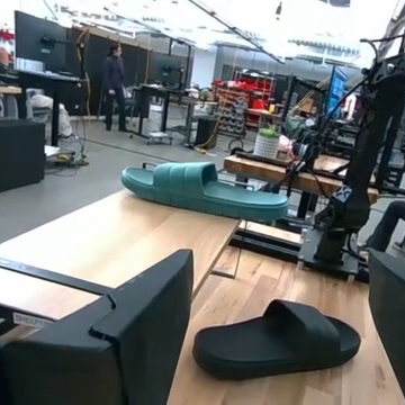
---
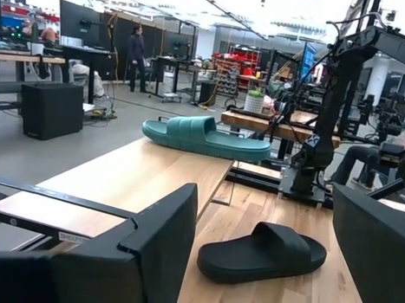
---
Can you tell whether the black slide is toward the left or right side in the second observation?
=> Right.
